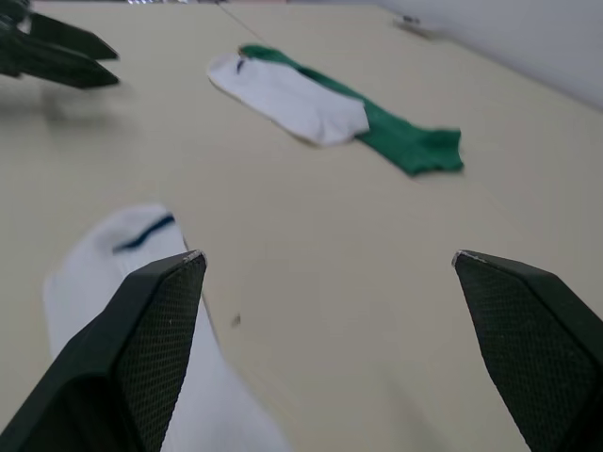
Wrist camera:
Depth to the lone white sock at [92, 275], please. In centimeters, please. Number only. 21.6
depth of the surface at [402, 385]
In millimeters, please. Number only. 187
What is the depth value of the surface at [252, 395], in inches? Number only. 7.0
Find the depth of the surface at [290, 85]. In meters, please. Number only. 0.441
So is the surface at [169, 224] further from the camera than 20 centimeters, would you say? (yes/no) Yes.
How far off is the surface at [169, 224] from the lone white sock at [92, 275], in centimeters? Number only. 5.6
